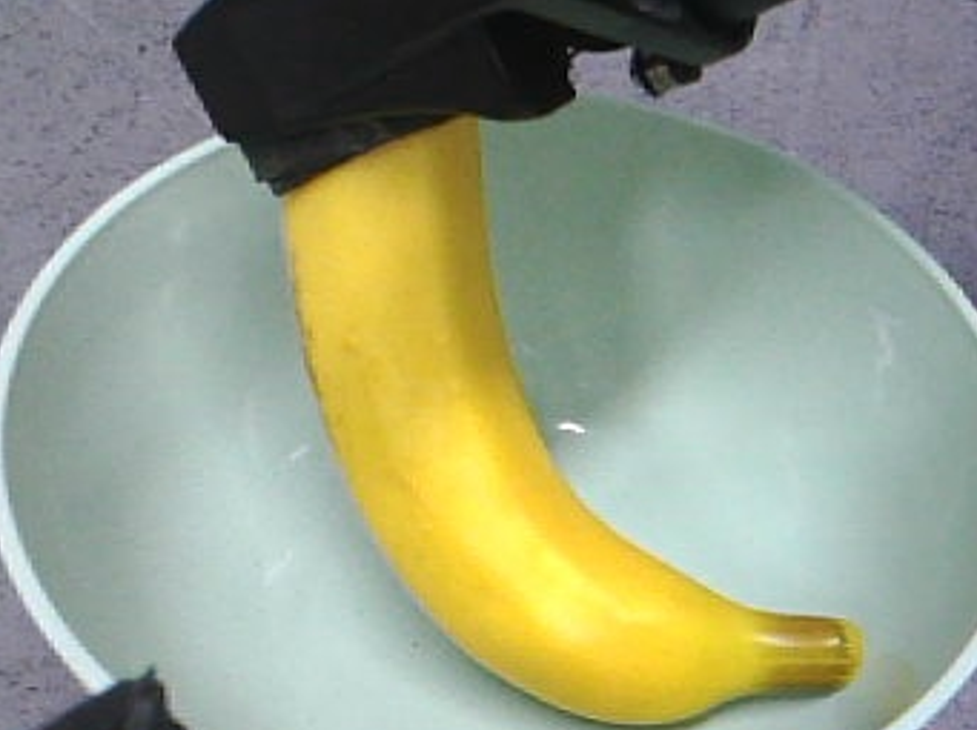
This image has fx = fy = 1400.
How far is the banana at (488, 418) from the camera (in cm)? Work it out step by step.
True size ≈ 13.3 cm
Endpoints: (312, 182), (706, 709)
Size in pixels = √((706 − 312)² + (709 − 182)²) = 658 px
Distance from the camera = focal length × true size ÷ size in pixels = 1400 × 13.3 ÷ 658 = 28.3 cm
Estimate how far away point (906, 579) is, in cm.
29.4
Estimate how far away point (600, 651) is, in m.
0.286
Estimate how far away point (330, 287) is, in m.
0.276
